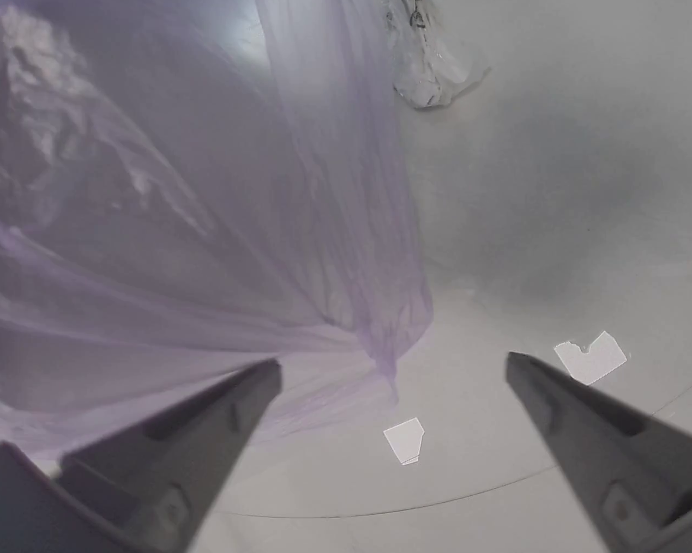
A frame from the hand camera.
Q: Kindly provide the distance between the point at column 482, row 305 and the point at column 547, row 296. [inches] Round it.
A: 2
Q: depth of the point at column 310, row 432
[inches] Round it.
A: 12
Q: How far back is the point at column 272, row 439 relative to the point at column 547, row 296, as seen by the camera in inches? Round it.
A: 7
